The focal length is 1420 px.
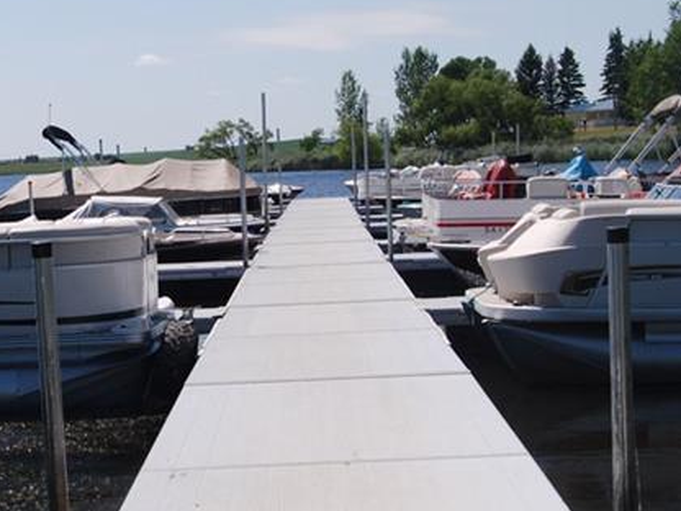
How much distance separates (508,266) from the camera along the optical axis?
1220 cm

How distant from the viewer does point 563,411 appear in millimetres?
11608

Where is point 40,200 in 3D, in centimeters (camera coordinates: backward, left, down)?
(-2994, 632, -115)

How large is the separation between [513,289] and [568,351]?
2.39 ft

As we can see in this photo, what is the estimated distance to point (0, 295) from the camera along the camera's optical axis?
465 inches

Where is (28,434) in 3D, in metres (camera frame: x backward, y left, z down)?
(-11.24, 2.47, 1.42)

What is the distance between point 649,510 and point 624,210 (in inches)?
170

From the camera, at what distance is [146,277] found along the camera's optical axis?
12.4 metres

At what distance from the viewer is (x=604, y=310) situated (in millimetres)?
11824

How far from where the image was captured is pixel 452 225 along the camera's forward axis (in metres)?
21.3

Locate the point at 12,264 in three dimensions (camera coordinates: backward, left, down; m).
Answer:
(-11.77, 2.72, 0.07)

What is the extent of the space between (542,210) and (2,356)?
5.05m

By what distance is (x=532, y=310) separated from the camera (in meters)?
12.0

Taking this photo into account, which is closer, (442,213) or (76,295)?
(76,295)

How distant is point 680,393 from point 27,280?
219 inches

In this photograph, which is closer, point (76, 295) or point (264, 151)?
point (76, 295)

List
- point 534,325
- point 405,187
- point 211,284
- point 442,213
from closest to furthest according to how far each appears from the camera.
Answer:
point 534,325 < point 211,284 < point 442,213 < point 405,187

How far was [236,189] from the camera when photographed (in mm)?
31010

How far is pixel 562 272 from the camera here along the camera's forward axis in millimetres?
11897

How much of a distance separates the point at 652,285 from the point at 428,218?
11.1m

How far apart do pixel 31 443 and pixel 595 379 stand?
186 inches

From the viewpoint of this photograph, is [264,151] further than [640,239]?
Yes

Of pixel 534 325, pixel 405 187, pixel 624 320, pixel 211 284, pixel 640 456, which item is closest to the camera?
pixel 624 320
